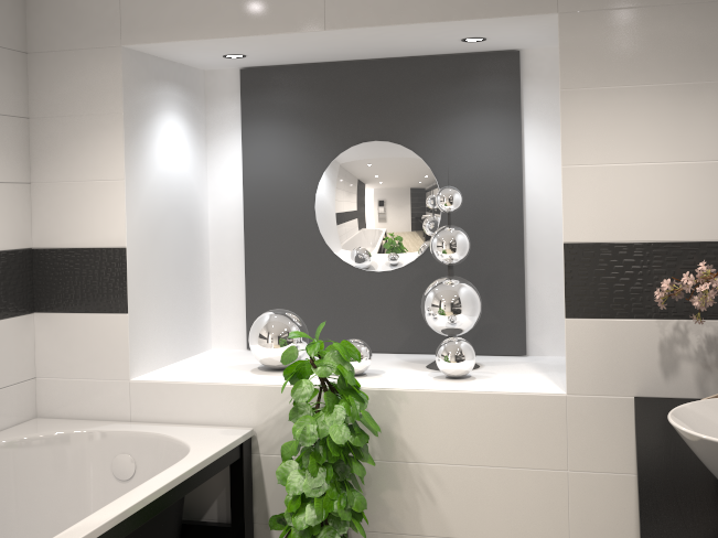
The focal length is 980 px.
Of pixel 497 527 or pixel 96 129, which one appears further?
pixel 96 129

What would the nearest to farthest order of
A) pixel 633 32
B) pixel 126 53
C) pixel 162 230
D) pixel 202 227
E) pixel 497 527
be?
1. pixel 633 32
2. pixel 497 527
3. pixel 126 53
4. pixel 162 230
5. pixel 202 227

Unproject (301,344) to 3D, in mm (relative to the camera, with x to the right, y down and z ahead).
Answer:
(-246, 321, 4208)

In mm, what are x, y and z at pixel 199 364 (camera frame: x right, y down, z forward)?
(-729, 432, 4471)

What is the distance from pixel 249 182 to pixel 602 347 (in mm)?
1979

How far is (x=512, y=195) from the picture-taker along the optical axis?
445 cm

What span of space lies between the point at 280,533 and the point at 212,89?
7.09ft

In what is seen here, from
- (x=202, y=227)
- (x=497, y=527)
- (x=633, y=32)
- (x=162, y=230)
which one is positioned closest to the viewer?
(x=633, y=32)

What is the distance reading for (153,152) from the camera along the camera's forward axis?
169 inches

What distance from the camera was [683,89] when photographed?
345 centimetres

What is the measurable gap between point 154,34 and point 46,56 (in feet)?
1.69

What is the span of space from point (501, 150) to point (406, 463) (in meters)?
1.51

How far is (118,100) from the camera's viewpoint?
13.2ft

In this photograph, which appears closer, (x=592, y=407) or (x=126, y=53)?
(x=592, y=407)

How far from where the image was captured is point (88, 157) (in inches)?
161

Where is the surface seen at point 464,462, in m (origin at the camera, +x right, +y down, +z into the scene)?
(0.40, 0.73, 3.76)

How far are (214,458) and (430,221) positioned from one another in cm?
158

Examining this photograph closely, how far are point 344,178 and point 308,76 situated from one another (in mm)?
528

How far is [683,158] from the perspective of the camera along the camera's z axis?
347 cm

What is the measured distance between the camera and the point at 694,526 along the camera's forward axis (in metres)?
2.20

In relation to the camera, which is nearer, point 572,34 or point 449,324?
point 572,34

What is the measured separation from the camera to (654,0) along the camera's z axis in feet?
11.3

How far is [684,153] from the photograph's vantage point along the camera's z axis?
347 cm
